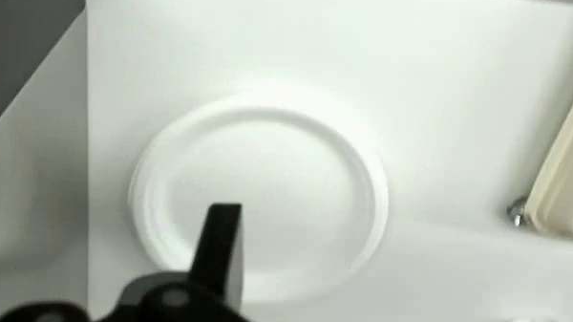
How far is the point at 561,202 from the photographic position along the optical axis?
1.914 feet

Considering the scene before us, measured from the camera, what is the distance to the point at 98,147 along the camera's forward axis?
591 mm

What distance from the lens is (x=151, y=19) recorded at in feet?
1.750

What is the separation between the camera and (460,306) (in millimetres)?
684

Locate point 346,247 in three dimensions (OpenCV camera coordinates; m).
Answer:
(0.055, 0.079, 0.640)

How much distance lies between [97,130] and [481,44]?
31.9 cm

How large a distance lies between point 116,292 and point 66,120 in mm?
220

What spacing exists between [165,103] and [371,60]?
0.169 m

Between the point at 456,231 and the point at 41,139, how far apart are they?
1.233 ft

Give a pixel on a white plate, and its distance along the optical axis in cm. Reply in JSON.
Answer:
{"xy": [272, 192], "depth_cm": 61.5}

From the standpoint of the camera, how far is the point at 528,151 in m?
0.600

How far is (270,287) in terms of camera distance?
0.655 meters

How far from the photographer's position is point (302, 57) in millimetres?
553

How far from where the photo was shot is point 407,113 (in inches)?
22.82

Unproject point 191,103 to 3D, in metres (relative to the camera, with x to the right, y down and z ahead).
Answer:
(-0.077, -0.047, 0.571)

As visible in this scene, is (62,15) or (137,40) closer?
(62,15)

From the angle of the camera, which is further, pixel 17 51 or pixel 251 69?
pixel 251 69

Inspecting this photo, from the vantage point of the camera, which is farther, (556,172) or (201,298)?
(556,172)
